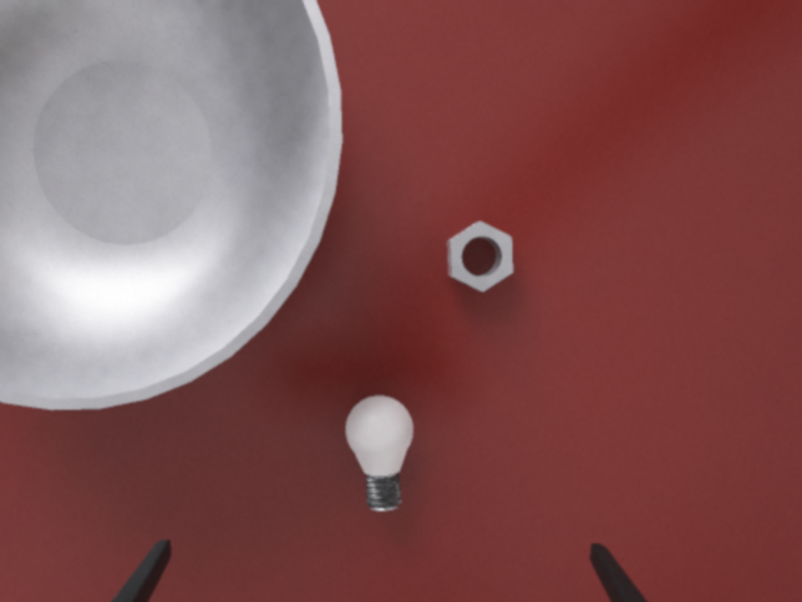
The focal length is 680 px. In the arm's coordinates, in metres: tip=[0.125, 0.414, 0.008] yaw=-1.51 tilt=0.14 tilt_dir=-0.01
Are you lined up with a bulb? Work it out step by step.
Bulb: at (380, 447)
Spot straight below the gripper: (376, 446)
Error right in the image ≈ 0.001 m
Error up in the image ≈ 0.000 m
Image right, in the arm's axes = (cos(yaw), sin(yaw)) = (cos(-1.51), sin(-1.51)) = (0.061, -0.998)
Image up, in the arm's axes = (-sin(yaw), cos(yaw)) = (0.998, 0.061)
Move = error right × image right + error up × image up = 0.001 × (0.061, -0.998) + 0.000 × (0.998, 0.061) = (0.000, -0.001) m
Goal = tip + move = (0.125, 0.414) + (0.000, -0.001) = (0.125, 0.413) m
Length of the move = √(0.000² + (-0.001)²) = 0.001 m
Lined up (within 0.02 m)? 0.001 < 0.02, so yes
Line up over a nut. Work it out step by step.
Nut: at (499, 265)
Spot straight below the gripper: (376, 446)
Error right in the image ≈ 0.039 m
Error up in the image ≈ 0.057 m
Image right, in the arm's axes = (cos(yaw), sin(yaw)) = (cos(-1.51), sin(-1.51)) = (0.061, -0.998)
Image up, in the arm's axes = (-sin(yaw), cos(yaw)) = (0.998, 0.061)
Move = error right × image right + error up × image up = 0.039 × (0.061, -0.998) + 0.057 × (0.998, 0.061) = (0.059, -0.035) m
Goal = tip + move = (0.125, 0.414) + (0.059, -0.035) = (0.184, 0.379) m
Length of the move = √(0.059² + (-0.035)²) = 0.069 m
Lined up already (within 0.02 m)? 0.069 ≥ 0.02, so no
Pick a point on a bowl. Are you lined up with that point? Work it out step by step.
Bowl: at (106, 187)
Spot straight below the gripper: (376, 446)
Error right in the image ≈ -0.087 m
Error up in the image ≈ 0.081 m
Image right, in the arm's axes = (cos(yaw), sin(yaw)) = (cos(-1.51), sin(-1.51)) = (0.061, -0.998)
Image up, in the arm's axes = (-sin(yaw), cos(yaw)) = (0.998, 0.061)
Move = error right × image right + error up × image up = -0.087 × (0.061, -0.998) + 0.081 × (0.998, 0.061) = (0.076, 0.092) m
Goal = tip + move = (0.125, 0.414) + (0.076, 0.092) = (0.201, 0.506) m
Length of the move = √(0.076² + 0.092²) = 0.119 m
Lined up (within 0.02 m)? 0.119 ≥ 0.02, so no
